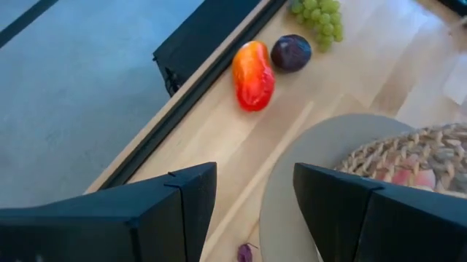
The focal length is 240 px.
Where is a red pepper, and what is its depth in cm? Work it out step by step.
Pixel: (252, 70)
Edges: (247, 43), (259, 110)
Apparent size = √((259 − 247)² + (110 − 43)²) = 68 px
Physical size ≈ 11.0 cm
Distance = focal length × physical size / apparent size = 240 × 11.0 / 68 = 38.8 cm
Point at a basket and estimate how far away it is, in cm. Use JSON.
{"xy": [417, 159], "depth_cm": 25.5}
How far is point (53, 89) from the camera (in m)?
1.204
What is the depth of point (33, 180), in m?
1.095
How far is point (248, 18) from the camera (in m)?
0.431
